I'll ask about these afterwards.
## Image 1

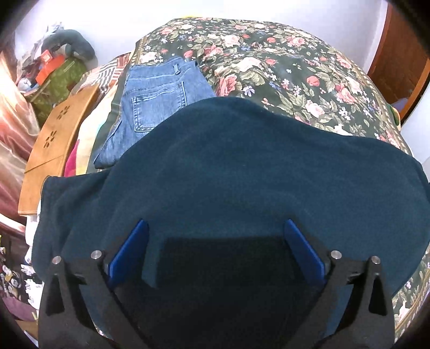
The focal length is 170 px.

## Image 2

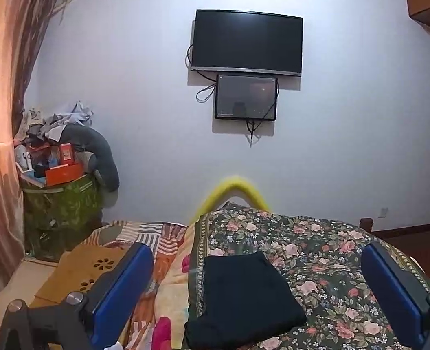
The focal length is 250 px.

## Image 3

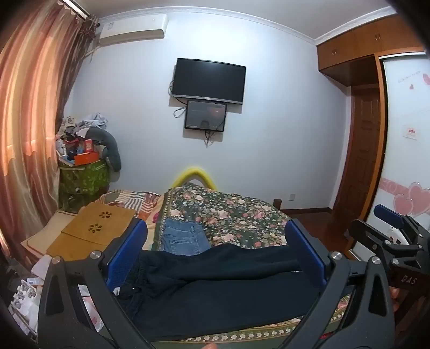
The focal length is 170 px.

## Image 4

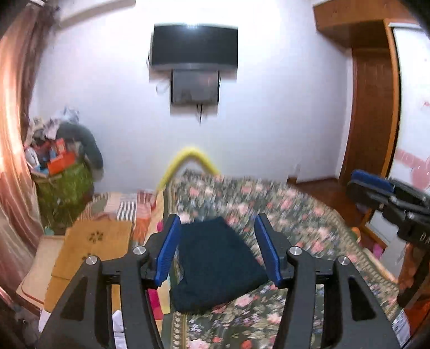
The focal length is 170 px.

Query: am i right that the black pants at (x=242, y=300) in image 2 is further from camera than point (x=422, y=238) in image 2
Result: no
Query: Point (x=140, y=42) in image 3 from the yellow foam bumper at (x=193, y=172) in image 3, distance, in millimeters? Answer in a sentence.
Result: The distance of point (x=140, y=42) in image 3 from the yellow foam bumper at (x=193, y=172) in image 3 is about 1662 mm.
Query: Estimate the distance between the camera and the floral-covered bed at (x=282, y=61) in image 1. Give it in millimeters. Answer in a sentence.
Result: The range from the camera to the floral-covered bed at (x=282, y=61) in image 1 is 242 mm.
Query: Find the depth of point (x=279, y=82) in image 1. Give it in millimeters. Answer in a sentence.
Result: Point (x=279, y=82) in image 1 sits 225 mm from the camera.
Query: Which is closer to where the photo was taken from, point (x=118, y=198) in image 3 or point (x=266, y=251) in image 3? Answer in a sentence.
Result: Depth-wise, of point (x=118, y=198) in image 3 and point (x=266, y=251) in image 3, the nearer is point (x=266, y=251) in image 3.
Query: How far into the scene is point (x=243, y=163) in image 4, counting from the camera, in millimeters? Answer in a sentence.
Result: Point (x=243, y=163) in image 4 sits 1718 mm from the camera.
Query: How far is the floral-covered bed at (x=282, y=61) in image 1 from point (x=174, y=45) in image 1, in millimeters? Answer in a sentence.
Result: A string stretched from the floral-covered bed at (x=282, y=61) in image 1 to point (x=174, y=45) in image 1 would measure 352 mm.
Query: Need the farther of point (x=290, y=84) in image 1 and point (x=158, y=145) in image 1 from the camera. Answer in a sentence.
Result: Comparing how far point (x=290, y=84) in image 1 and point (x=158, y=145) in image 1 are from the camera, the farther is point (x=290, y=84) in image 1.
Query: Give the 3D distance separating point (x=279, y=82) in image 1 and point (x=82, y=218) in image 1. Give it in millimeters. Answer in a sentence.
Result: The 3D distance between point (x=279, y=82) in image 1 and point (x=82, y=218) in image 1 comes to 343 mm.
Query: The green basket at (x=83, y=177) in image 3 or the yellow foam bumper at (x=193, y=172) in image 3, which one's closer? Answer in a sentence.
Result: Of the green basket at (x=83, y=177) in image 3 and the yellow foam bumper at (x=193, y=172) in image 3, the one nearer the lens is the green basket.
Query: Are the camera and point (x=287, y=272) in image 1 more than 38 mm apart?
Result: yes
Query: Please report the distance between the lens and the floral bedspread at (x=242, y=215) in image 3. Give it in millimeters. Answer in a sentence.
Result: Along the camera's viewing axis, the floral bedspread at (x=242, y=215) in image 3 is 882 mm out.
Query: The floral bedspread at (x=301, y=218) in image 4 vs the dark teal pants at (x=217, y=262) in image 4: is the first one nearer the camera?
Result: no
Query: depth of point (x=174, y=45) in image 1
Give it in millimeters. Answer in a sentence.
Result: The distance between the lens and point (x=174, y=45) in image 1 is 391 mm.
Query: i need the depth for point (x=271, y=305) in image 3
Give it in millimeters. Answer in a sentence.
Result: The camera is separated from point (x=271, y=305) in image 3 by 304 mm.
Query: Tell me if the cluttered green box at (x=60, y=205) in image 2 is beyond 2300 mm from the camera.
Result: no
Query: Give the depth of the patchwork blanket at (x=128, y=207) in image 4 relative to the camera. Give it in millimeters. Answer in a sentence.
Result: The estimated depth of the patchwork blanket at (x=128, y=207) in image 4 from the camera is 852 mm.
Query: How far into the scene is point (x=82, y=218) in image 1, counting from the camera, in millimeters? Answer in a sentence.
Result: From where the picture was taken, point (x=82, y=218) in image 1 is about 147 mm away.
